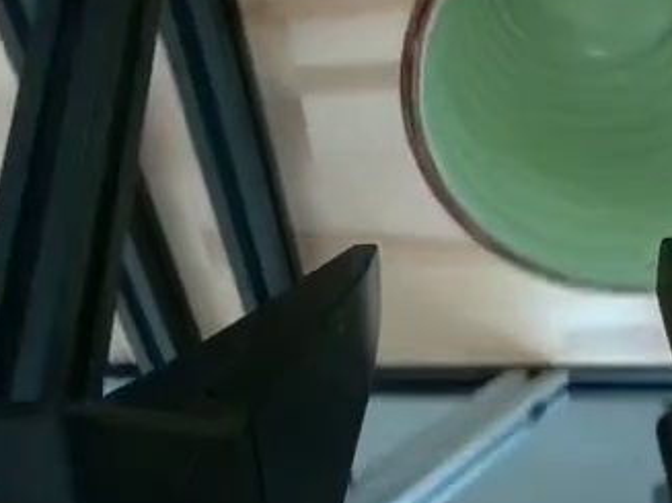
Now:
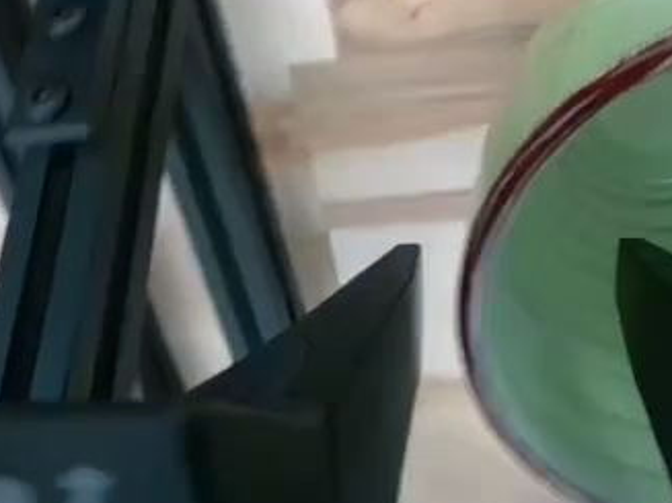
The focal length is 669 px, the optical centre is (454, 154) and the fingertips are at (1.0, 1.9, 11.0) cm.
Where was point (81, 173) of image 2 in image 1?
[90, 11]
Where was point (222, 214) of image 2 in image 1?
[210, 76]
